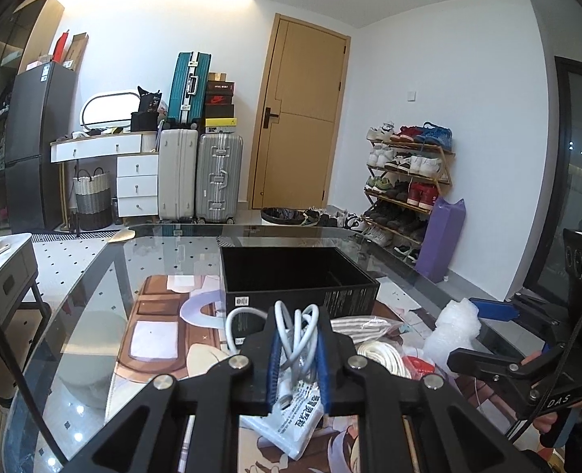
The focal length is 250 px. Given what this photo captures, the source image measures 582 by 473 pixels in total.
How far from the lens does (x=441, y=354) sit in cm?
13.6

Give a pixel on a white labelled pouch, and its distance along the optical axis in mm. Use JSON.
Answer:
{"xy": [296, 417], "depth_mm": 163}

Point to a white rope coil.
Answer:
[379,354]

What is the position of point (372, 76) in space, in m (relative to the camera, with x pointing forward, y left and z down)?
(2.006, -0.783, -1.598)

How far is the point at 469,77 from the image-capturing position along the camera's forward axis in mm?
1119

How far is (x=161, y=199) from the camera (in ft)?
5.600

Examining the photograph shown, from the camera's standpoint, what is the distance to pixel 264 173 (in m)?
2.466

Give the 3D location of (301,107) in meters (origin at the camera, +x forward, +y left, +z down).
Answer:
(2.339, -0.101, -1.335)

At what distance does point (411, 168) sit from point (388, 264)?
1.181 meters

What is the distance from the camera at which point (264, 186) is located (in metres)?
2.521

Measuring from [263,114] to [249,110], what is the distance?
148mm

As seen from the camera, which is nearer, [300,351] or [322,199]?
[300,351]

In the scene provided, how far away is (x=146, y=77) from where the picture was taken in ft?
5.122

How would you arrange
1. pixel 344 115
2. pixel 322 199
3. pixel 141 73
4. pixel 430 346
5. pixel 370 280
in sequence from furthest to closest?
pixel 322 199, pixel 344 115, pixel 141 73, pixel 370 280, pixel 430 346

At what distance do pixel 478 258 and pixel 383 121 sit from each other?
1430 millimetres

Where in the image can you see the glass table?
(94, 304)

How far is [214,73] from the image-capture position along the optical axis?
171.1 cm

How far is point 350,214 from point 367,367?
89.10 inches

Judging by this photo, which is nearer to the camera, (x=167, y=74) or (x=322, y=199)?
(x=167, y=74)

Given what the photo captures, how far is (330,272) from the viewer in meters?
0.376

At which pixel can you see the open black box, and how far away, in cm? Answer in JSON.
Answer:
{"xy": [296, 282], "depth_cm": 37.2}
